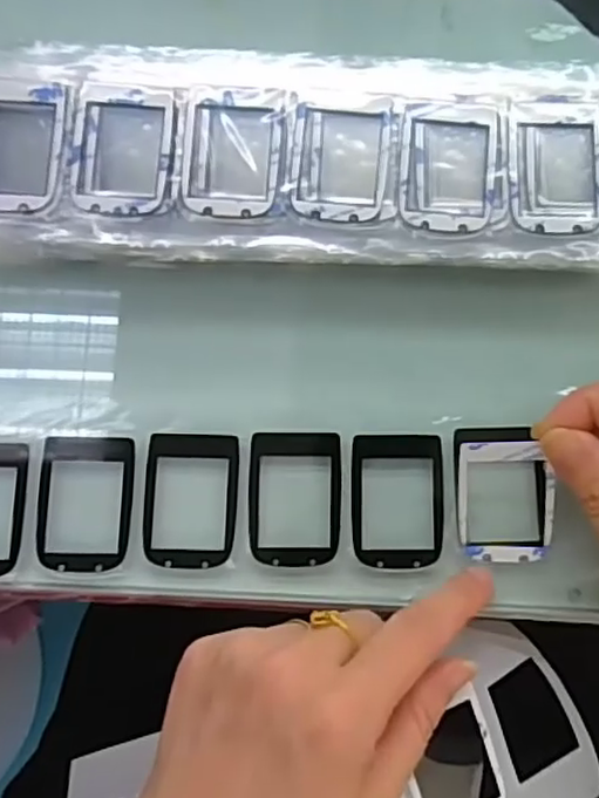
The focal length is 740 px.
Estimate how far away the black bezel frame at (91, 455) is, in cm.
28.8
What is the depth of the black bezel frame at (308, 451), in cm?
29.1
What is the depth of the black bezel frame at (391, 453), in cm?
29.2
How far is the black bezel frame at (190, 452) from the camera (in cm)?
28.9
